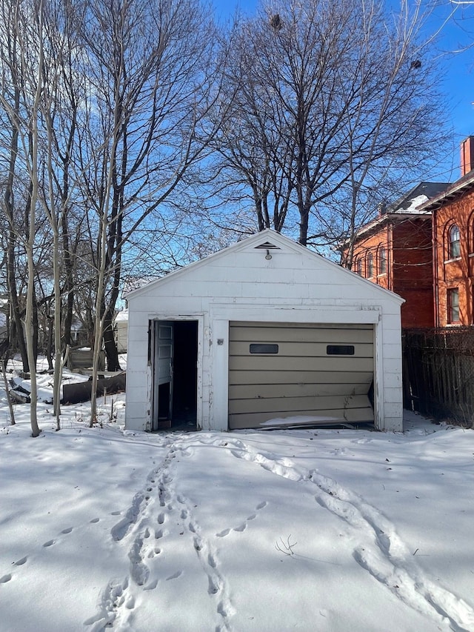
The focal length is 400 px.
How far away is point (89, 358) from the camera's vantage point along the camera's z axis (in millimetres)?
21578

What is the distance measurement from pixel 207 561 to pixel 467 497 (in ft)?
8.38

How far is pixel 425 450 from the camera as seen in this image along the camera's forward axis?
5703 millimetres

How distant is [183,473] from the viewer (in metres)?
4.58

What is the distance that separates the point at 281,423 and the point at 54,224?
5255 mm

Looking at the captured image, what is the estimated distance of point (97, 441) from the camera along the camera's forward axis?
5.81 m

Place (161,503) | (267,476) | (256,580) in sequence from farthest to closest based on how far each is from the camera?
(267,476) → (161,503) → (256,580)

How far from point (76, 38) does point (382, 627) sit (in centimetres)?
973

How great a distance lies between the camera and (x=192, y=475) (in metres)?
4.47

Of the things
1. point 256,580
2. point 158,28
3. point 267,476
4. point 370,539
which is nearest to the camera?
point 256,580

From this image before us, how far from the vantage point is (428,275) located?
22.4 metres

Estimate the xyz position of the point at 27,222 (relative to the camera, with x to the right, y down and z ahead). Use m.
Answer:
(-7.64, -3.41, 14.74)

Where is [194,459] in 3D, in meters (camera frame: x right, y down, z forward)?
(-0.54, 1.82, 5.13)

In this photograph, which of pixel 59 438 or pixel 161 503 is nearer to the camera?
pixel 161 503

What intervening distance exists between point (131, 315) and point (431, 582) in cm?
610

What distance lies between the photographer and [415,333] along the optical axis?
31.1ft

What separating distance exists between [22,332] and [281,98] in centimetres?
1397

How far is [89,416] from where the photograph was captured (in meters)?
8.37

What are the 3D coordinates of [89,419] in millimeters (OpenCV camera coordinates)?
(-2890, 2028, 7898)

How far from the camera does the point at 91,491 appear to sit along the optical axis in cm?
389

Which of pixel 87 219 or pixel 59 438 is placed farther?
pixel 87 219

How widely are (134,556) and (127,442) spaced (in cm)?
335

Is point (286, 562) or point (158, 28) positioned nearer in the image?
point (286, 562)
